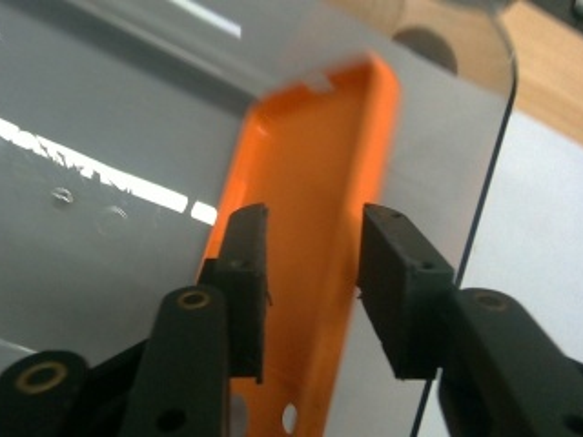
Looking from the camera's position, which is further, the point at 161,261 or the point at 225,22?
the point at 225,22

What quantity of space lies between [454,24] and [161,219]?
223 mm

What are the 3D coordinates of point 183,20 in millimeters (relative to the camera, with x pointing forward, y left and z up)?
(186, 52, 94)

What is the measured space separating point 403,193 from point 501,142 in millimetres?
72

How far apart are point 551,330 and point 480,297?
183 millimetres

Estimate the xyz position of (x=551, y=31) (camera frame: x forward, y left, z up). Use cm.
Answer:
(28.0, -18.1, 13.0)

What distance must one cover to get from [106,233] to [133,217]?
0.042 ft

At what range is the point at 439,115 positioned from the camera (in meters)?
0.217

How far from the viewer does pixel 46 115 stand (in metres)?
0.163

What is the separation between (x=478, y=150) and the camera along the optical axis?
0.221 metres

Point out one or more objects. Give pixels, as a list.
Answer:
- orange latch (321, 219)

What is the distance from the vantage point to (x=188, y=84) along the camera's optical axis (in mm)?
182

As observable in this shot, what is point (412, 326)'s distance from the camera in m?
0.074

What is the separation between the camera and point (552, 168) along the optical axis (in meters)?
0.232

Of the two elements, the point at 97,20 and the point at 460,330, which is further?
the point at 97,20

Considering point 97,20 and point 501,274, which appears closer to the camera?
point 97,20

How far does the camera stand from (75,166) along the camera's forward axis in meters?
0.163

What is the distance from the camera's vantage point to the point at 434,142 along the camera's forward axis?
0.701 ft
